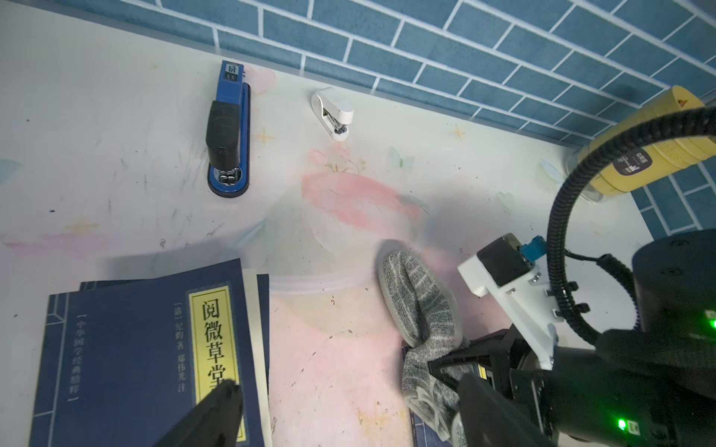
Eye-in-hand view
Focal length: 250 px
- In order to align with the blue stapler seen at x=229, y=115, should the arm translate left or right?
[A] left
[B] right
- A
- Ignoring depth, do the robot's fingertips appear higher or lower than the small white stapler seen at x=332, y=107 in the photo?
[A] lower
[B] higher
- A
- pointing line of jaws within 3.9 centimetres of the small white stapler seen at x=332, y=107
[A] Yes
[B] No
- B
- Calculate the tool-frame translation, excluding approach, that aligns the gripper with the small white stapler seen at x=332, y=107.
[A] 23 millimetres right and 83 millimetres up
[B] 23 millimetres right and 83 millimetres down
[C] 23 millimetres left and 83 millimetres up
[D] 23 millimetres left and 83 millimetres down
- C
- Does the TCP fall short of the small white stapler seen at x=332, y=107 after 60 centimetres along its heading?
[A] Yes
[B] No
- B
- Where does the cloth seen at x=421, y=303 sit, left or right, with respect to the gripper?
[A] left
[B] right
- B
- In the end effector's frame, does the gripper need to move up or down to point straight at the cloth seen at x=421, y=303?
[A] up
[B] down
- B
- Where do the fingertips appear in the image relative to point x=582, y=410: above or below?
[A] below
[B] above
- B
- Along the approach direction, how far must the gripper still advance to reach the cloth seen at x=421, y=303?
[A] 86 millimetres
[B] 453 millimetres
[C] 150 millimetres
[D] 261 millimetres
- C
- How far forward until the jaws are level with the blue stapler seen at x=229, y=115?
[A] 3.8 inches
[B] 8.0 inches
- B
